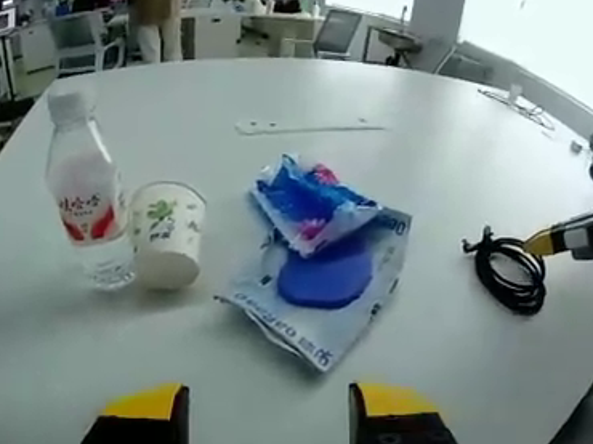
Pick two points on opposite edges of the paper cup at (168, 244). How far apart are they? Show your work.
Physical size ≈ 9.5 cm
Endpoints: (168, 181), (168, 289)
Size in the image = 289 - 181 = 108 px
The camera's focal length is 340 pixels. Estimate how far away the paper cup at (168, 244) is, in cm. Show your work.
Depth = focal length × physical size / size in the image = 340 × 9.5 / 108 = 29.9 cm
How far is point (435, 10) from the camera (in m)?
2.26
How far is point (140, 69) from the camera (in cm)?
85.3
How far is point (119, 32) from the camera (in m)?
2.38
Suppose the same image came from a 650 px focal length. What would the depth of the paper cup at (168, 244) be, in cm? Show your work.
Depth = focal length × physical size / size in the image = 650 × 9.5 / 108 = 57.2 cm
